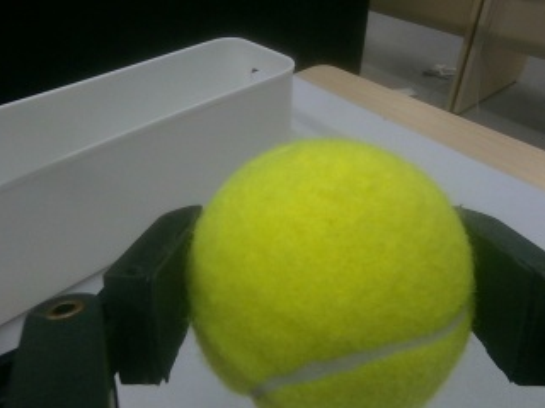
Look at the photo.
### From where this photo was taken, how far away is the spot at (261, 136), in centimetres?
29.4 cm

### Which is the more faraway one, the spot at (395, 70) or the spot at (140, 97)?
the spot at (395, 70)

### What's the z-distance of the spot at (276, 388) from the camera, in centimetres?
7.0 cm

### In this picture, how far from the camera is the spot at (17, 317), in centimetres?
24.2 cm

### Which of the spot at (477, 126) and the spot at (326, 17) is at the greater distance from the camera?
the spot at (326, 17)

